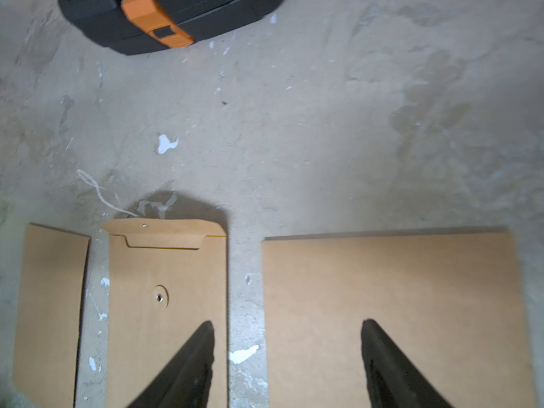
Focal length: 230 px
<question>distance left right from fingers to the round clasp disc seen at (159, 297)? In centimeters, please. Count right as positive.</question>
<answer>-14.1</answer>
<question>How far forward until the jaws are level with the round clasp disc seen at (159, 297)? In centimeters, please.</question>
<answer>11.8</answer>
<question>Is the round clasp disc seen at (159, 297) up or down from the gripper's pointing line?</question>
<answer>down</answer>
